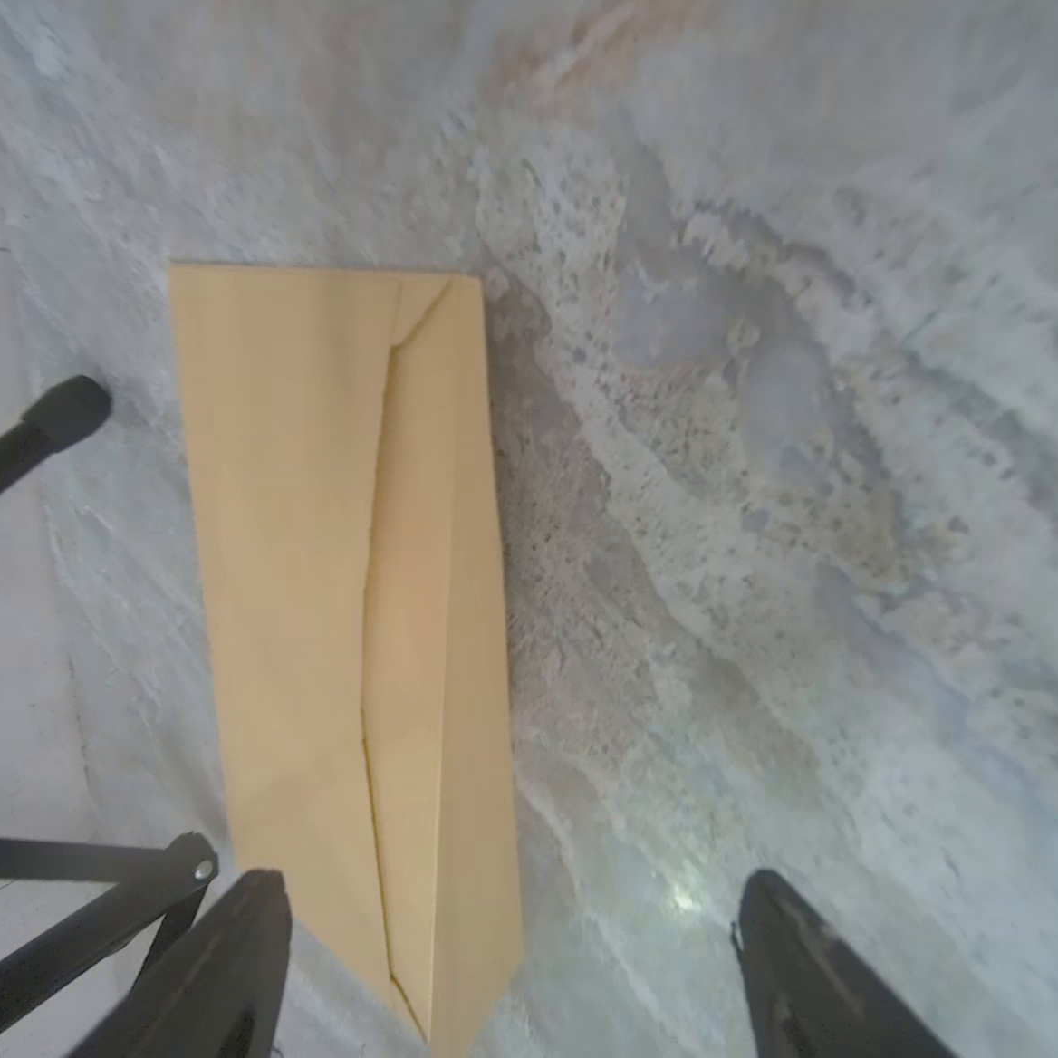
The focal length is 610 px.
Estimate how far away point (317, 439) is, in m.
0.163
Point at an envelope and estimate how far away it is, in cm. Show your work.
Position in the image: (341, 584)
Opposite edges: (324, 269), (380, 999)
Span in the image = √((380 − 324)² + (999 − 269)²) = 732 px
Physical span ≈ 21.2 cm
Distance = focal length × physical span ÷ span in the image = 610 × 21.2 ÷ 732 = 17.7 cm
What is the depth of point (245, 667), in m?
0.213
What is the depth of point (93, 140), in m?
0.201
